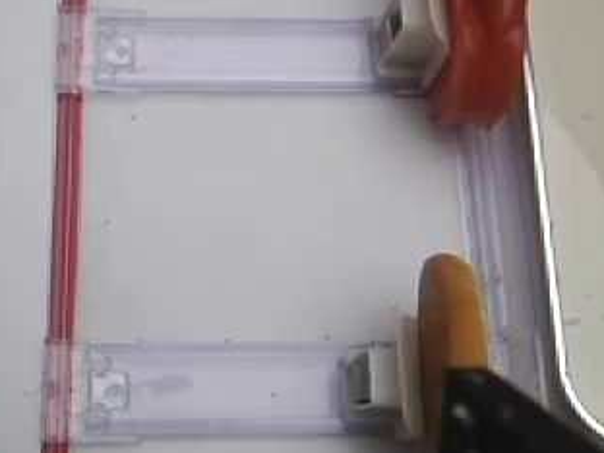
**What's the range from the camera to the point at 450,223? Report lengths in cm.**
The camera is 39.1 cm from the point at 450,223.

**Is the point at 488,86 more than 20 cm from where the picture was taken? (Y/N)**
Y.

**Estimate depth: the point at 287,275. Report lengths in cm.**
The camera is 37.6 cm from the point at 287,275.

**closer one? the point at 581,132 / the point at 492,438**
The point at 492,438 is nearer.

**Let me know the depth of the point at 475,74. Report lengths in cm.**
35.1 cm.

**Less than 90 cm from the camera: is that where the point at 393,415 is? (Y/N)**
Y.

